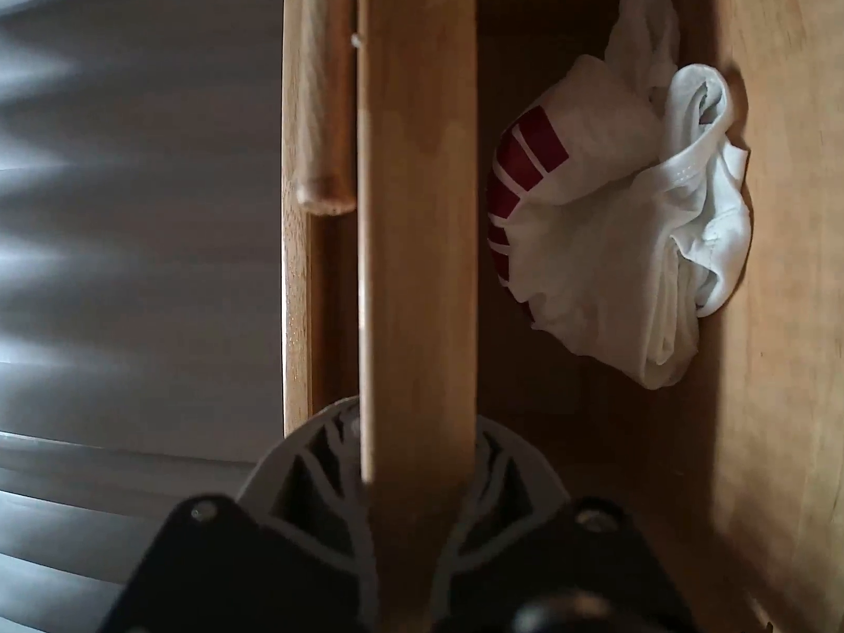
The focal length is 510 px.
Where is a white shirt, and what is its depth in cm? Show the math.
Location: (623, 225)
Edges: (547, 333), (705, 65)
Apparent size = sqrt((705 - 547)^2 + (333 - 65)^2) = 311 px
Physical size ≈ 16.3 cm
Distance from the camera = focal length * physical size / apparent size = 510 * 16.3 / 311 = 26.7 cm
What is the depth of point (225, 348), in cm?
108.5
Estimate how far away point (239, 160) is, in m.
1.063
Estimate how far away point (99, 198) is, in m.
1.115
